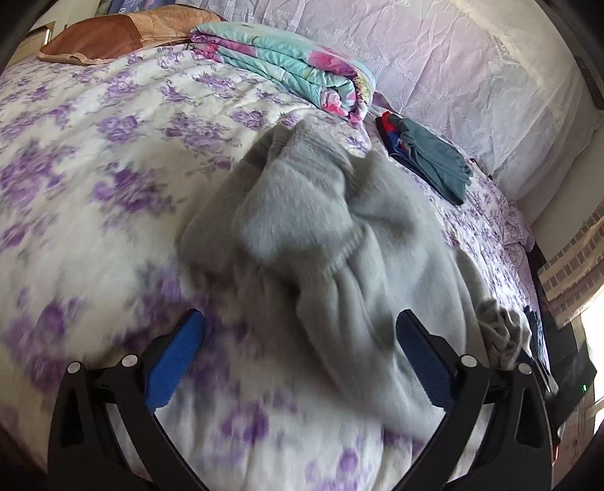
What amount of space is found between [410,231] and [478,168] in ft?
3.08

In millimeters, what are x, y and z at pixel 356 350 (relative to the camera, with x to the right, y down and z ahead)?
(22, 40, 83)

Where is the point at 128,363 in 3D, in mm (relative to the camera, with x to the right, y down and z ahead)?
(-60, 41, 57)

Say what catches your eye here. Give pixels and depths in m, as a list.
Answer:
- sweatpants [339,241]: 0.089 m

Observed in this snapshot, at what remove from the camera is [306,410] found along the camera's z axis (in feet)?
0.28

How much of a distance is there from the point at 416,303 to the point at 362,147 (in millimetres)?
297

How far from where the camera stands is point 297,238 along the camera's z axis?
0.09 m

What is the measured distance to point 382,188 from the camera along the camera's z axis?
10.0 centimetres

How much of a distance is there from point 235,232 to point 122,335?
0.07 metres

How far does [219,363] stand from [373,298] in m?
0.07

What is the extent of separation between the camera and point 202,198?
0.14 metres

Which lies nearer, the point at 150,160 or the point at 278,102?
the point at 150,160

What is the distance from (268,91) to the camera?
32.5 centimetres

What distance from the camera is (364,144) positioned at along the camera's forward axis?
350 mm

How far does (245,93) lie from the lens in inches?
10.98

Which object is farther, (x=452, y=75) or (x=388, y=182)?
(x=452, y=75)

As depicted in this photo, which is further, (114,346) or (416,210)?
(416,210)

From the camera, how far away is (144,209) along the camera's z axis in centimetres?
10.8
